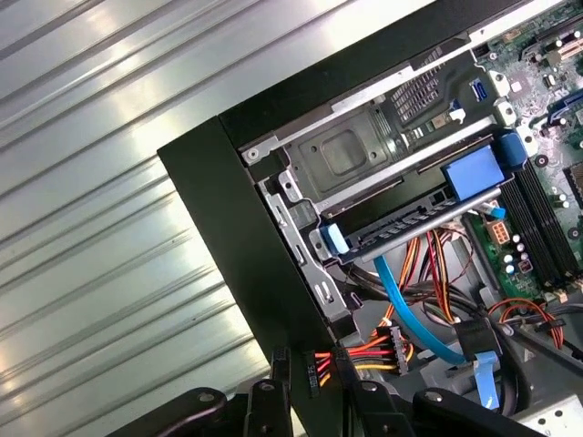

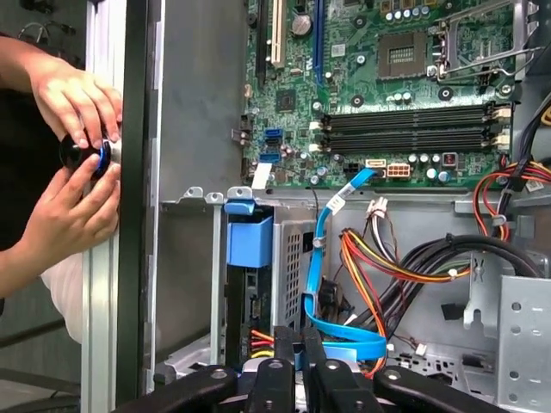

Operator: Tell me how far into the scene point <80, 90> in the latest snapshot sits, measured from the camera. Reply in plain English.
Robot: Seen from the camera, point <80, 90> in the latest snapshot lies at a depth of 42.0 cm.
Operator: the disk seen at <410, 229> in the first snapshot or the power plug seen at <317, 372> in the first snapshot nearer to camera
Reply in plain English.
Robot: From the camera's viewpoint, the closer of the disk seen at <410, 229> in the first snapshot and the power plug seen at <317, 372> in the first snapshot is the power plug.
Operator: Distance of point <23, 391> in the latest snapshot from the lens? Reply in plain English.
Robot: Point <23, 391> in the latest snapshot lies at roughly 70.1 cm from the camera.
